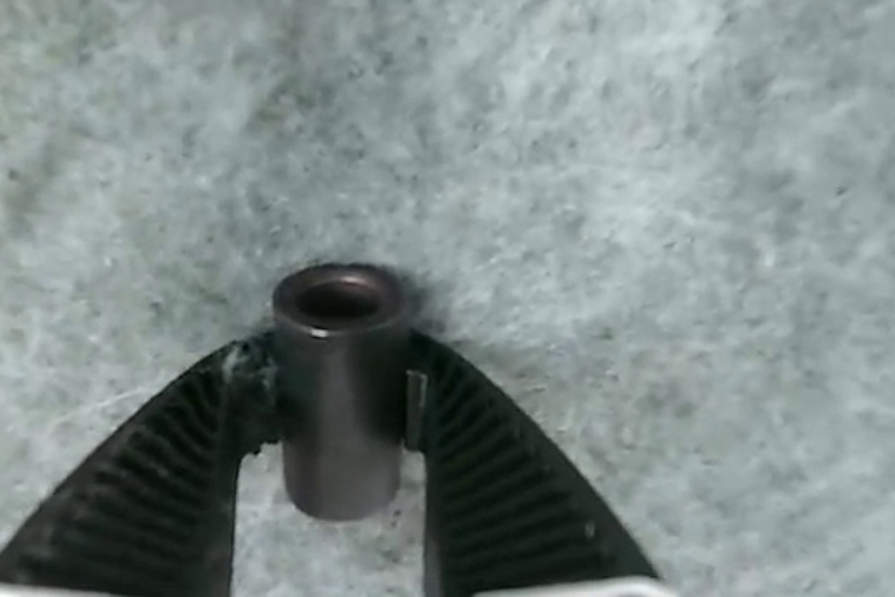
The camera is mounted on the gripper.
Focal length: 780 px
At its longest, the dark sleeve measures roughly 1.5 inches.
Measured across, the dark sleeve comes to 0.6 inches.
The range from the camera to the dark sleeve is 4.1 inches.
